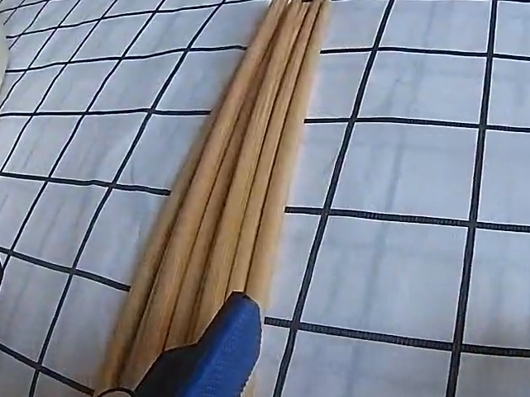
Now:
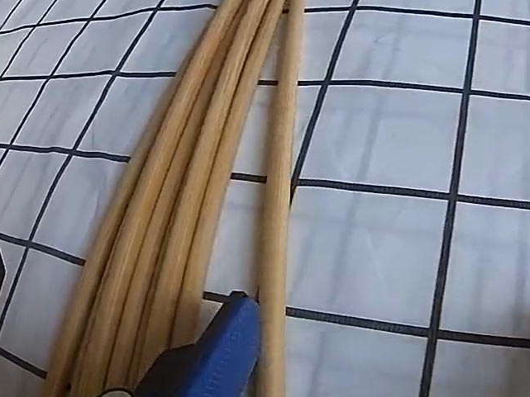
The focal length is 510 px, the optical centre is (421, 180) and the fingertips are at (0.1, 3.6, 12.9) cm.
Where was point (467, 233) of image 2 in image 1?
[485, 256]
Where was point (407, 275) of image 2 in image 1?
[430, 295]
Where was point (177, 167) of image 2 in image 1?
[216, 198]
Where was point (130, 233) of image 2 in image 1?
[173, 258]
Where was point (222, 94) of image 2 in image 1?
[255, 130]
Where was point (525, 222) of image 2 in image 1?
out of view
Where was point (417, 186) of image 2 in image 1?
[439, 214]
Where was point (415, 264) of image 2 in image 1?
[438, 285]
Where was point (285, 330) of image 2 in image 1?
[320, 346]
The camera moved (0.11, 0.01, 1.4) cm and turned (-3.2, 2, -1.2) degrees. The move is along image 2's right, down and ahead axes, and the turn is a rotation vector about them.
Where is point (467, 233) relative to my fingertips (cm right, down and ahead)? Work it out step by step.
Match in image 1: (485, 256)
Lens distortion: small
With the camera's turn undone = (485, 256) rotated by (3.2, -2, 1.2) degrees = (465, 228)
Shift in y = 228 - 233 = -5 px, too small to triangulate
Depth by eye ≈ 13.4 cm
Right of the camera = (x - centre x) · depth / focal length = (467 - 421) · 13.4 / 510 = 1.2 cm
Down from the camera = (y - centre y) · depth / focal length = (233 - 180) · 13.4 / 510 = 1.4 cm
From the fingertips = (right, down, depth) - fingertips = (1.2, 1.4, 13.4) - (0.1, 3.6, 12.9) = (1.1, -2.2, 0.5) cm
If I closed now, would that point be between the fingertips? no
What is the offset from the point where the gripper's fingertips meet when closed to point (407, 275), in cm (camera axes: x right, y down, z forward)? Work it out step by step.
Match in image 1: (430, 295)
Lens distortion: too large to triangulate
Depth by eye ≈ 12.9 cm
Right of the camera = (x - centre x) · depth / focal length = (407 - 421) · 12.9 / 510 = -0.4 cm
Down from the camera = (y - centre y) · depth / focal length = (275 - 180) · 12.9 / 510 = 2.4 cm
From the fingertips = (right, down, depth) - fingertips = (-0.4, 2.4, 12.9) - (0.1, 3.6, 12.9) = (-0.5, -1.2, 0.0) cm
If I closed now, would that point be between the fingertips? maybe
